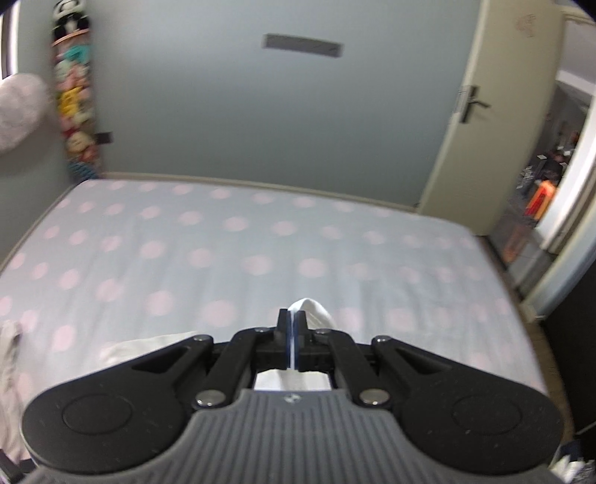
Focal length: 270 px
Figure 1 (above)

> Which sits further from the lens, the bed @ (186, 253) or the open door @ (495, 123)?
the open door
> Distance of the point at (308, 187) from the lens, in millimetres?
1749 mm
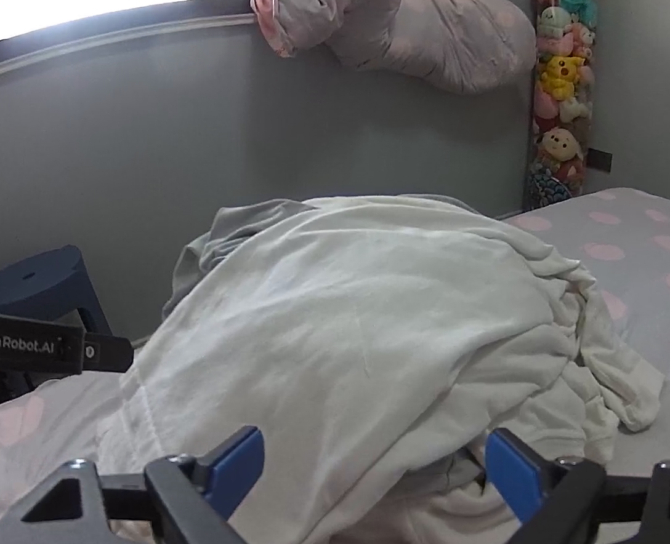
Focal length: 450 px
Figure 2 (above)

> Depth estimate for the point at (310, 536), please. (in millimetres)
173 mm
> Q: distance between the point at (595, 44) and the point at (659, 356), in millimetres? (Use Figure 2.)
1711 mm
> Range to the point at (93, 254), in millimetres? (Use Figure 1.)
676 mm
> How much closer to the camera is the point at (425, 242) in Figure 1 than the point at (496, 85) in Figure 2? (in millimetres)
539 mm
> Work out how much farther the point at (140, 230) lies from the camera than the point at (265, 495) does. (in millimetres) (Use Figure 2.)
969 mm
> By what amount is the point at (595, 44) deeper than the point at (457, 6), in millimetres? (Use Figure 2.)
218 mm
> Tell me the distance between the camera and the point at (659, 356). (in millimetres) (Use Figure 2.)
409 mm
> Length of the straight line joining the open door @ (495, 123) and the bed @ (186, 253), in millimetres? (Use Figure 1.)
1778 mm
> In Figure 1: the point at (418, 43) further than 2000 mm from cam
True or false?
false
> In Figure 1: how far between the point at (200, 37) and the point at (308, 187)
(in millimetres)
1159 mm
